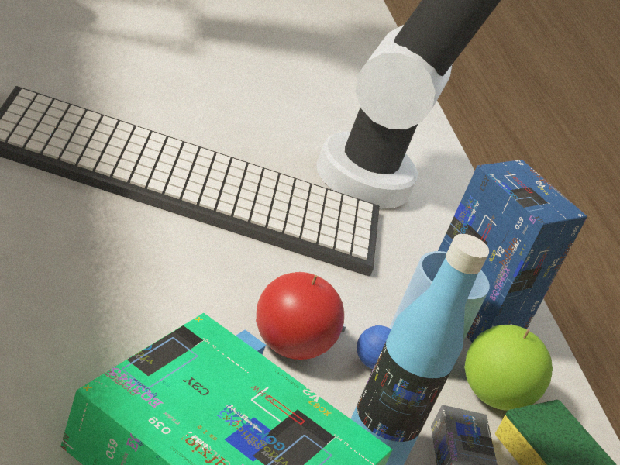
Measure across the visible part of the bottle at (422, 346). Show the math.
True span ≈ 5.8 cm
Endpoints: (390, 331), (454, 362)
Span in the image = √((454 − 390)² + (362 − 331)²) = 71 px
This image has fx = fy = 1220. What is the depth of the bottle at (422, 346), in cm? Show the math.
Distance = focal length × true span ÷ span in the image = 1220 × 5.8 ÷ 71 = 99.7 cm
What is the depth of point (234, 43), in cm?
165.7
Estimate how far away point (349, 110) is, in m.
1.60
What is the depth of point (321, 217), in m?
1.34
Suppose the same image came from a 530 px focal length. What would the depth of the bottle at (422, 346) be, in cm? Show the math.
Distance = focal length × true span ÷ span in the image = 530 × 5.8 ÷ 71 = 43.3 cm
